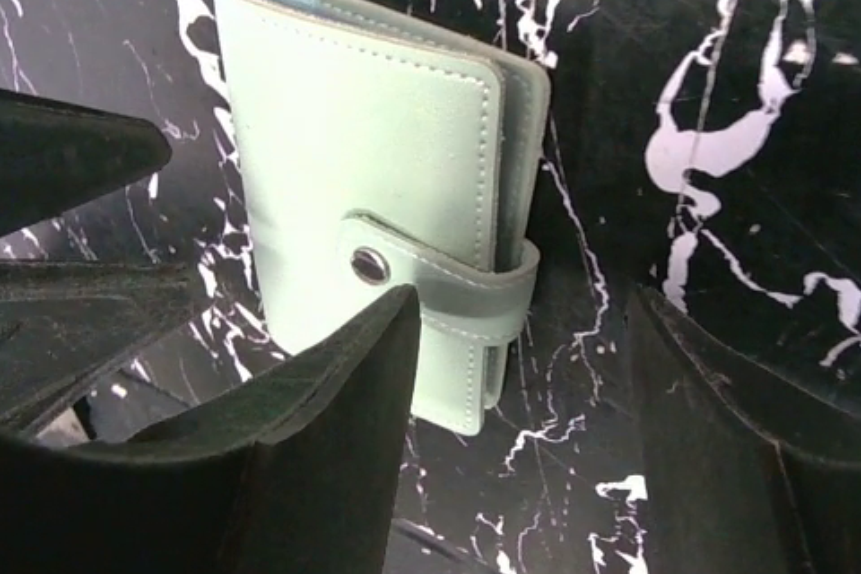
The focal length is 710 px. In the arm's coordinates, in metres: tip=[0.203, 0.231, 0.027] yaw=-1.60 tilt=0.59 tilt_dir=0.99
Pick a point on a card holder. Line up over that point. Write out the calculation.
Card holder: pixel (390, 131)
Going straight down, the gripper lands at: (527, 296)
Error right in the image ~ -0.027 m
Error up in the image ~ 0.035 m
Image right, in the arm's axes = (cos(yaw), sin(yaw)) = (cos(-1.60), sin(-1.60)) = (-0.029, -1.000)
Image up, in the arm's axes = (-sin(yaw), cos(yaw)) = (1.000, -0.029)
Move = error right * image right + error up * image up = -0.027 * (-0.029, -1.000) + 0.035 * (1.000, -0.029) = (0.036, 0.026) m
Target = tip + move = (0.203, 0.231) + (0.036, 0.026) = (0.239, 0.257) m
Length of the move = sqrt(0.036**2 + 0.026**2) = 0.044 m
Lined up to begin with (within 0.02 m)? 0.044 >= 0.02, so no
